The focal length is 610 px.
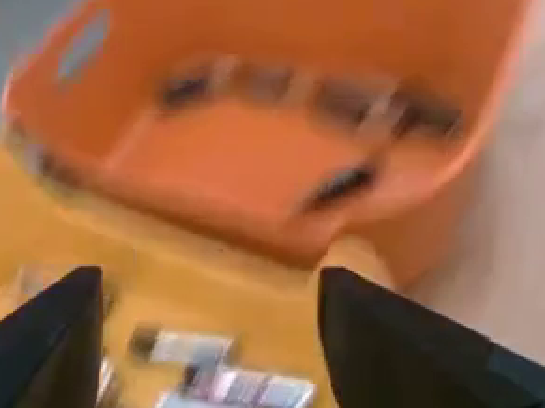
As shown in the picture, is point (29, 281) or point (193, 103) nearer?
point (29, 281)

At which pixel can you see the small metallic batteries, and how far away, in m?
(201, 405), 0.228 m

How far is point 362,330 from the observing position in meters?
0.093

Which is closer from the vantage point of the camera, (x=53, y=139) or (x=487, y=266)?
(x=487, y=266)

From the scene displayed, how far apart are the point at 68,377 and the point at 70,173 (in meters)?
0.194

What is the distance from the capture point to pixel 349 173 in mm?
290

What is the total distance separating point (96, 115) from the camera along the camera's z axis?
311 millimetres

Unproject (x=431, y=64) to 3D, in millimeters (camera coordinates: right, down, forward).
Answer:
(72, -65, 297)

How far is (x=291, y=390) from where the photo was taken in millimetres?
227

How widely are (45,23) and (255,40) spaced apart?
199.3 cm

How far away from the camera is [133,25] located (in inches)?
12.64

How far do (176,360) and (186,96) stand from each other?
163 millimetres

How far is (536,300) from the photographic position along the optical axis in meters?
0.242

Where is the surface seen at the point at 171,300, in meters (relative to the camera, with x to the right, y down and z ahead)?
(-0.044, 0.042, 0.260)

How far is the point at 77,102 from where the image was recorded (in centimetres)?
29.6

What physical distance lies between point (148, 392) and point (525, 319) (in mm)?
143

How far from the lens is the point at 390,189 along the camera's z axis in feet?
0.926
